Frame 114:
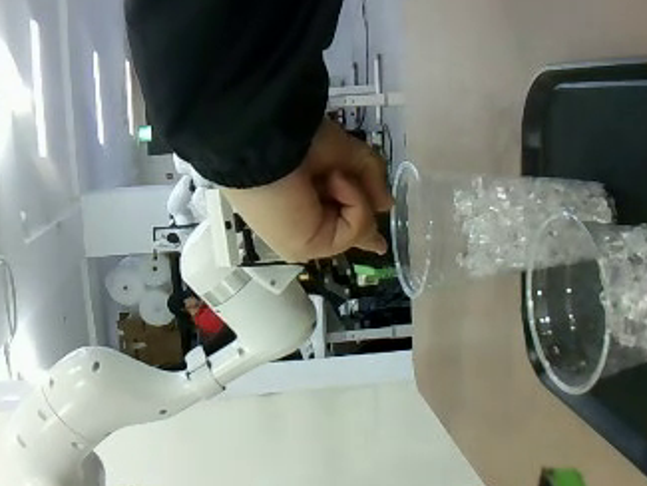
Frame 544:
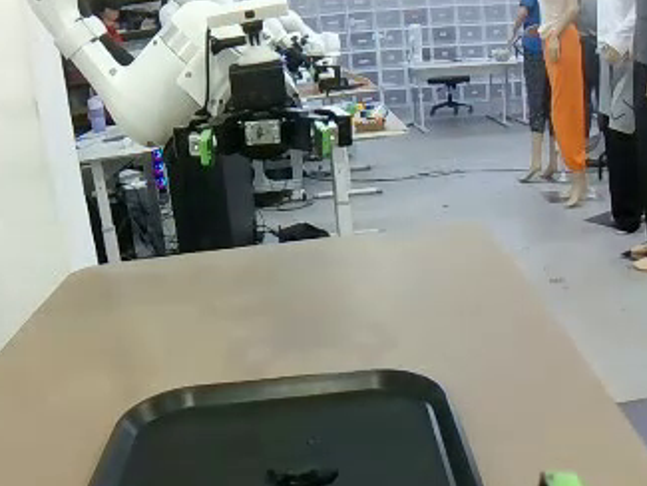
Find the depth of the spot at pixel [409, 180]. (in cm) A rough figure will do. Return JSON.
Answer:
{"value_cm": 521}
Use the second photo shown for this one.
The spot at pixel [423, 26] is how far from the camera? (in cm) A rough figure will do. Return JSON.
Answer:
{"value_cm": 557}
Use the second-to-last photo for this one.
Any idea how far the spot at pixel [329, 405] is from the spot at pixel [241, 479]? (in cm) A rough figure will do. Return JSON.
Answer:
{"value_cm": 18}
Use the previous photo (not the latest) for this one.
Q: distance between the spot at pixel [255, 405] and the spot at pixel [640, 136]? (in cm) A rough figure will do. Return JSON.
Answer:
{"value_cm": 78}
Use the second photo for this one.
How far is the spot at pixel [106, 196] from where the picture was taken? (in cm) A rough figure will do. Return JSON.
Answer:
{"value_cm": 321}
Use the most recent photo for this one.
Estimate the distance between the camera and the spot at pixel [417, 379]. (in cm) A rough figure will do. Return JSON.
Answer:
{"value_cm": 55}
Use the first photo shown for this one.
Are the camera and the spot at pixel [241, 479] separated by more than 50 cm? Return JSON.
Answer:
{"value": true}
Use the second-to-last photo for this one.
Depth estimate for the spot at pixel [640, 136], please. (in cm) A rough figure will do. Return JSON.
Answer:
{"value_cm": 45}
